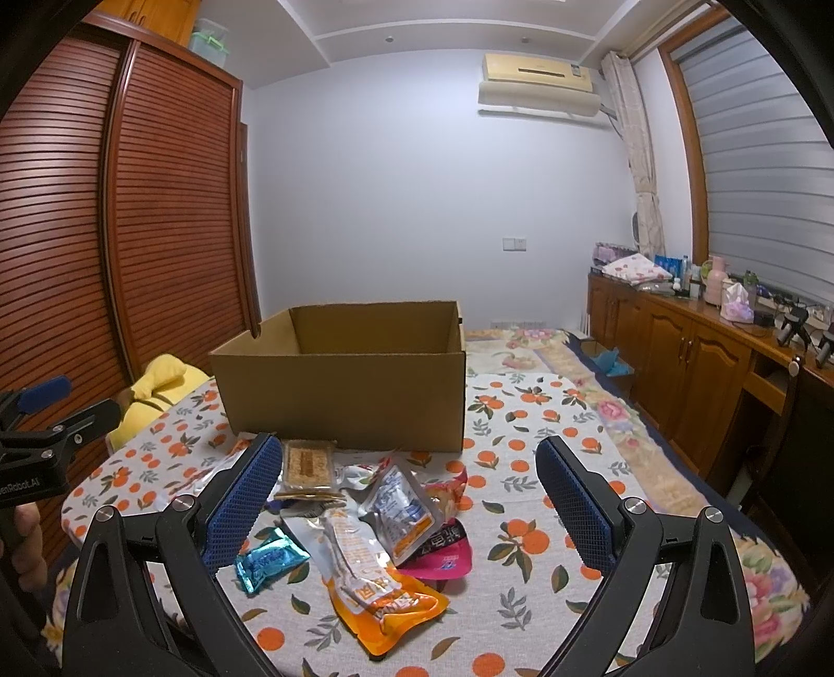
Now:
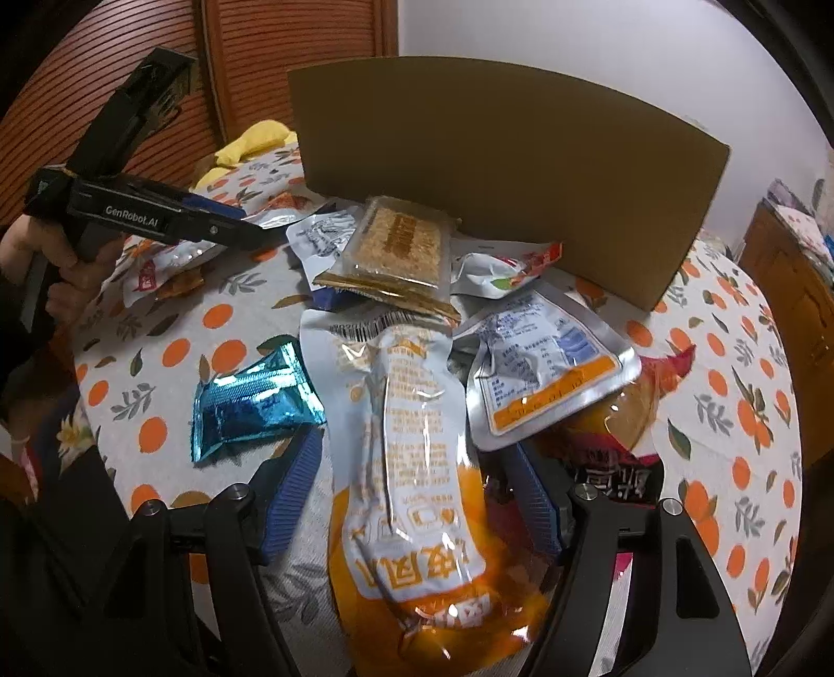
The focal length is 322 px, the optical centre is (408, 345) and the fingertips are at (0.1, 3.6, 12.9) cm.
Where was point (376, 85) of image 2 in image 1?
[271, 372]
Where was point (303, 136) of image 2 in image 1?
[226, 399]
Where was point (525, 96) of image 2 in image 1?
[353, 369]
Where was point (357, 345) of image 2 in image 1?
[314, 519]
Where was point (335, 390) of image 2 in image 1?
[310, 541]
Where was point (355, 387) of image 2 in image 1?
[319, 537]
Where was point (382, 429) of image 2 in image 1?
[338, 547]
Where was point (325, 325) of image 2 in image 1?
[293, 515]
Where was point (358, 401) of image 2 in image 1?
[323, 542]
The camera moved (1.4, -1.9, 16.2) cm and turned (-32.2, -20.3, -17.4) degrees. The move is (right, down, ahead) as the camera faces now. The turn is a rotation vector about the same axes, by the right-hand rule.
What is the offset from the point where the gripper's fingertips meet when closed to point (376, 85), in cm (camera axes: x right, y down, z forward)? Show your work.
Match in image 1: (271, 372)
Lens distortion: too large to triangulate
Depth by eye ~ 15.7 cm
Right of the camera ~ -2.1 cm
Down from the camera ~ -16.8 cm
From the fingertips = (right, down, depth) - fingertips = (-2.1, -16.8, 15.7) - (0.1, 3.6, 12.9) = (-2.2, -20.4, 2.8) cm
Would closing now pinch that exact spot? no
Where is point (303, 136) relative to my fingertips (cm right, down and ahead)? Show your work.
Match in image 1: (226, 399)
Lens distortion: too large to triangulate
Depth by eye ~ 22.2 cm
Right of the camera ~ -9.0 cm
Down from the camera ~ -17.9 cm
From the fingertips = (right, down, depth) - fingertips = (-9.0, -17.9, 22.2) - (0.1, 3.6, 12.9) = (-9.1, -21.5, 9.3) cm
Would closing now pinch that exact spot? no
